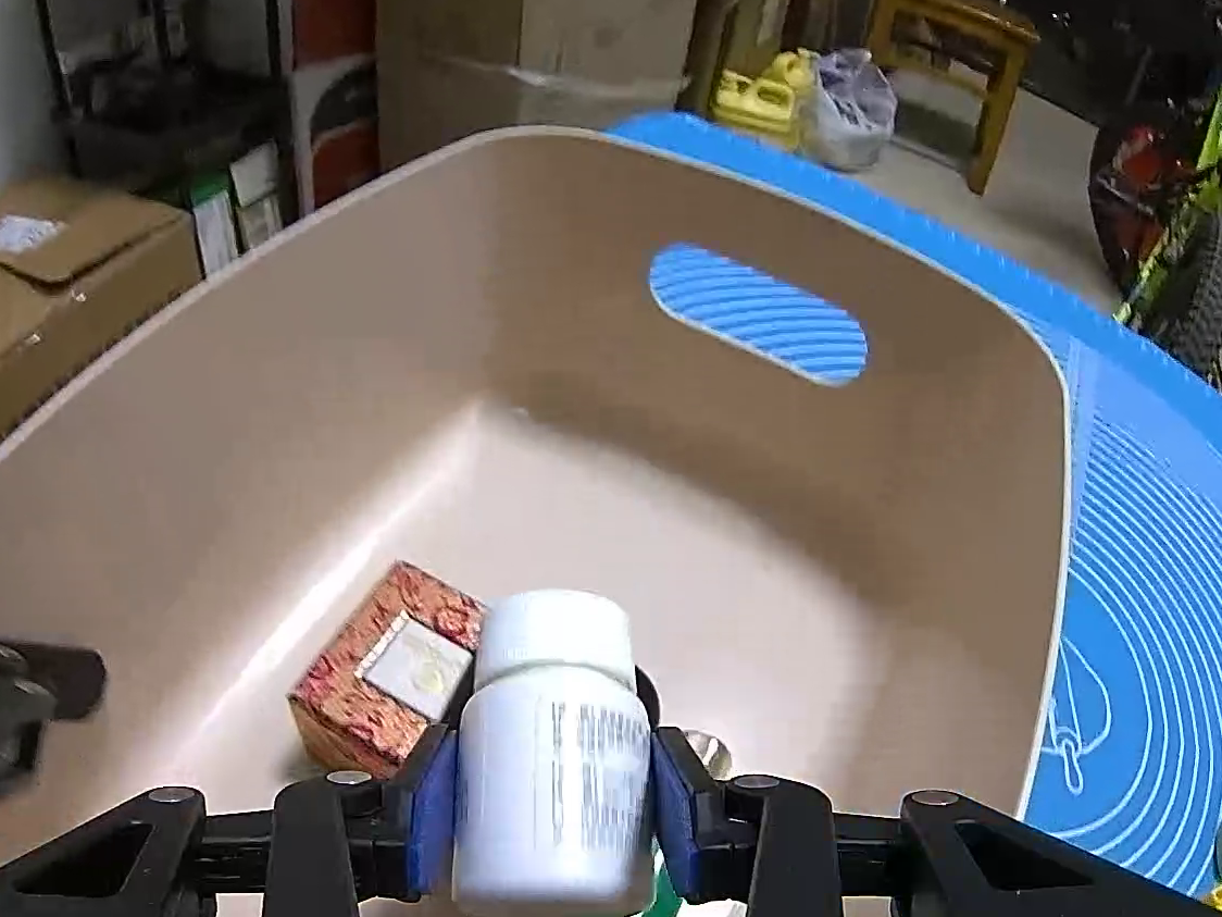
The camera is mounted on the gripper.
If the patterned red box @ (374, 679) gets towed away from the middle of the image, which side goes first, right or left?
left

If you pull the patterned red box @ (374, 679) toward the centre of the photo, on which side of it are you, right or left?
right

